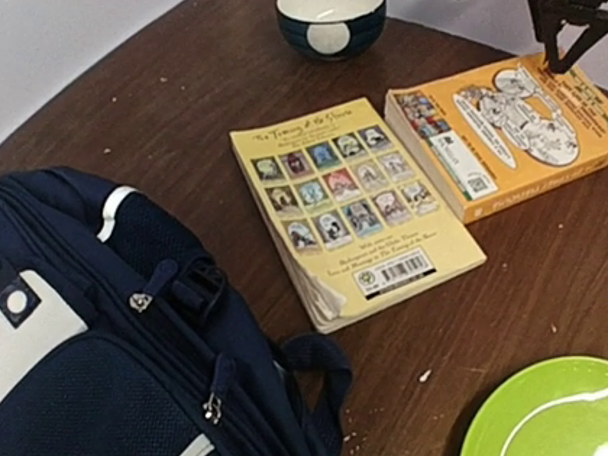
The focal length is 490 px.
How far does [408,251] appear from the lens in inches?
13.05

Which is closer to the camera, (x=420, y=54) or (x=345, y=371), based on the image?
(x=345, y=371)

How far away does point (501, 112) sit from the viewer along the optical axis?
0.378 meters

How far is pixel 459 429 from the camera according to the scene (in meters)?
0.260

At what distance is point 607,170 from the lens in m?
0.363

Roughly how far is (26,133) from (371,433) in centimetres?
48.7

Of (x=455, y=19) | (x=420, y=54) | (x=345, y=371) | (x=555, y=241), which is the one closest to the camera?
(x=345, y=371)

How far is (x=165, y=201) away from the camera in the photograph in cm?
39.8

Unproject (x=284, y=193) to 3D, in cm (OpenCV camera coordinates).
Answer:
(-1.5, -2.6, 36.9)

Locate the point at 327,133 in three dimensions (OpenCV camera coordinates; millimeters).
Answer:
(20, -81, 413)

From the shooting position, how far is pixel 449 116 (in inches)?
15.06

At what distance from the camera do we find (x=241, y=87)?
1.585 ft

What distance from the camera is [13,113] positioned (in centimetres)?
52.0

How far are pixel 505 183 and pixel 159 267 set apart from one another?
250 mm

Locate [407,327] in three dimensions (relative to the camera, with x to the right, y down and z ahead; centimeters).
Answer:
(6.7, 6.5, 30.5)

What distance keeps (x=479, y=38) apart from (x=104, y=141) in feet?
1.477

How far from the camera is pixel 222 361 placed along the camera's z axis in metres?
0.244

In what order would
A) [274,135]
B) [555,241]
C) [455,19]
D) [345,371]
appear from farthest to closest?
[455,19], [274,135], [555,241], [345,371]

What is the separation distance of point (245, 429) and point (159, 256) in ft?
0.418

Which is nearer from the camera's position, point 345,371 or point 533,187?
point 345,371

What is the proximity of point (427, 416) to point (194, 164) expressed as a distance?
0.283 meters

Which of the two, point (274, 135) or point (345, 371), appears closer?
point (345, 371)

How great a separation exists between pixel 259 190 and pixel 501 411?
0.754ft
